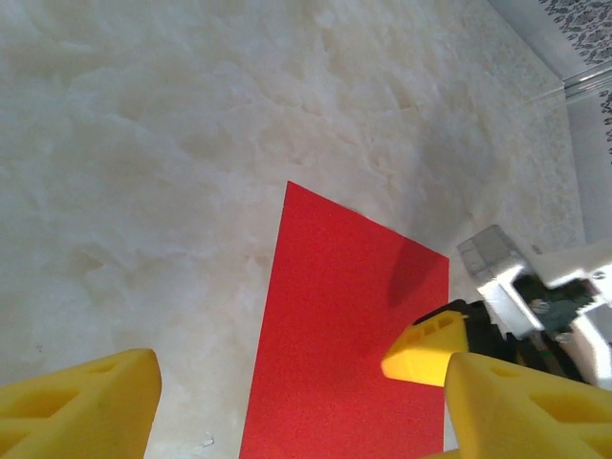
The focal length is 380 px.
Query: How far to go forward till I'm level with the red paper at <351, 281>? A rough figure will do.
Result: The fingertips would draw even with the red paper at <351, 281> after a forward move of 16 cm.
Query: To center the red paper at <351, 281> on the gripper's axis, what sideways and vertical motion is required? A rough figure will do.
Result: The in-plane displacement from the gripper axis to the red paper at <351, 281> amounts to 4 cm to the right and 8 cm down.
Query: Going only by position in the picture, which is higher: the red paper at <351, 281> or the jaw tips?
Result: The red paper at <351, 281> is higher in the picture.
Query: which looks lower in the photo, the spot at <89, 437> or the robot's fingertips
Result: The spot at <89, 437> is lower in the photo.
